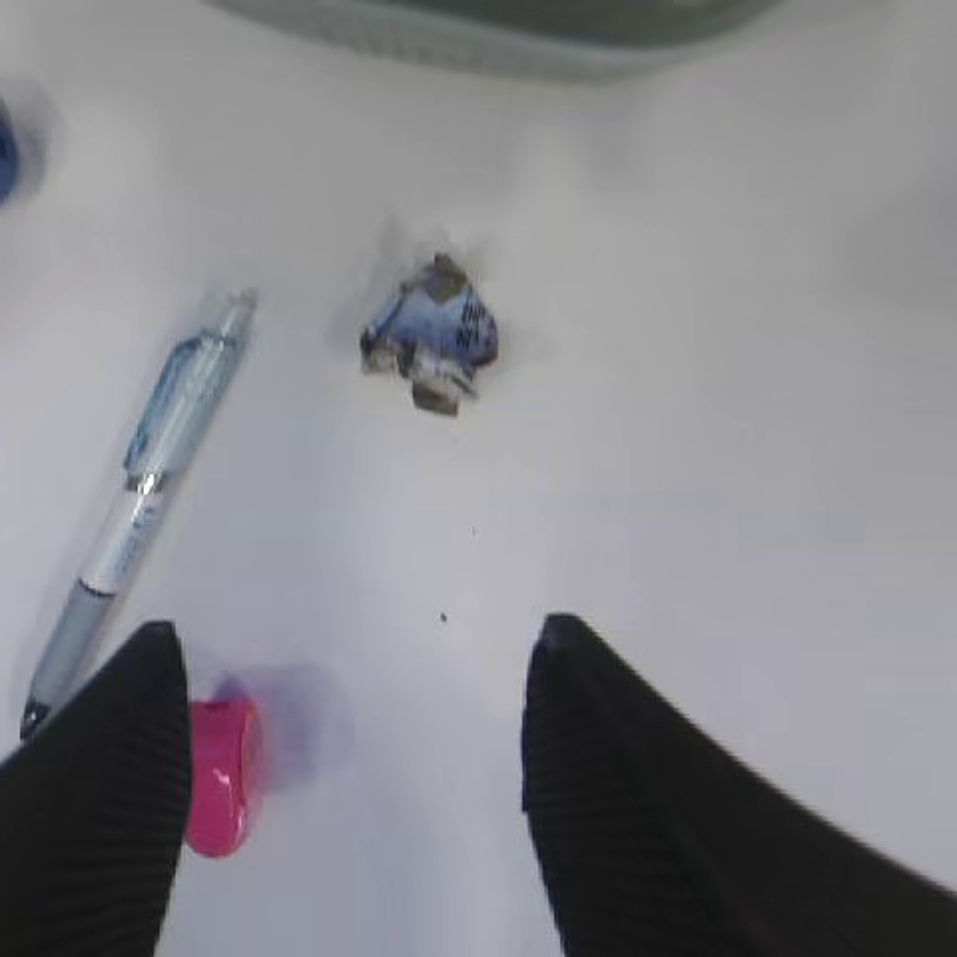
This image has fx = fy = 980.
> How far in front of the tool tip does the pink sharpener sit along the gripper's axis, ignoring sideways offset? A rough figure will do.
0.11 m
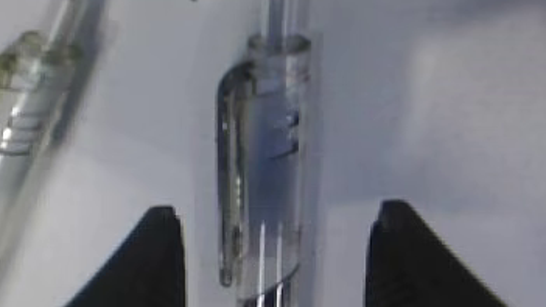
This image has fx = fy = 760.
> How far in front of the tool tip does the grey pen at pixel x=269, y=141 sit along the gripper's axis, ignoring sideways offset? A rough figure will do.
0.01 m
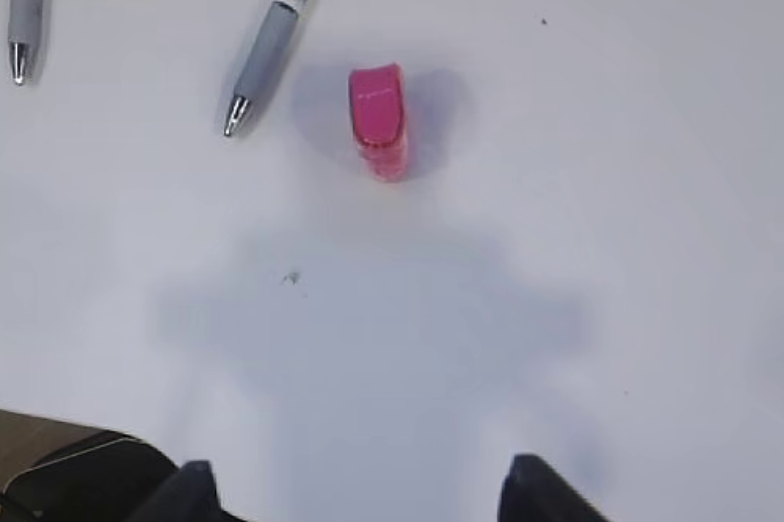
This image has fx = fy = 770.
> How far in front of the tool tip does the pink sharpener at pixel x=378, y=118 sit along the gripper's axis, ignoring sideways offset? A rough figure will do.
0.17 m
